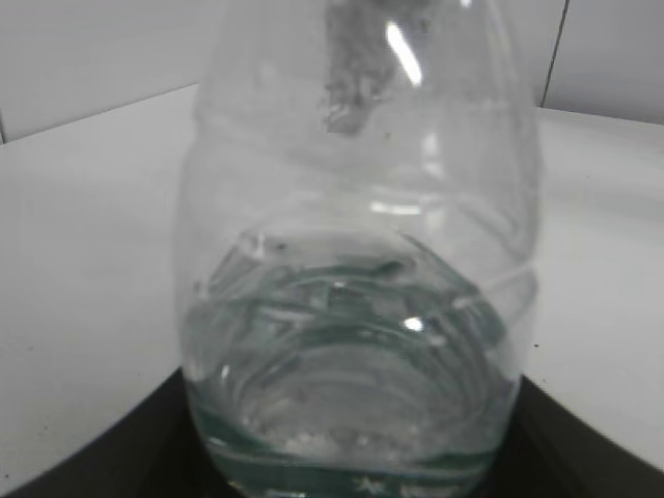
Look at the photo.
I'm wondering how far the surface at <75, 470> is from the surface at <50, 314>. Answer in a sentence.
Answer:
From the surface at <50, 314> to the surface at <75, 470> it is 168 mm.
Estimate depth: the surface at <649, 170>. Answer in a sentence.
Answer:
In this image, the depth of the surface at <649, 170> is roughly 420 mm.
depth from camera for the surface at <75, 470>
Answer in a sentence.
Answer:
From the viewpoint of this photo, the surface at <75, 470> is 71 mm away.
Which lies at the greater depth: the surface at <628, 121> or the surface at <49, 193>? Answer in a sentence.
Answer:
Of the pair the surface at <628, 121> and the surface at <49, 193>, the one farther out is the surface at <628, 121>.
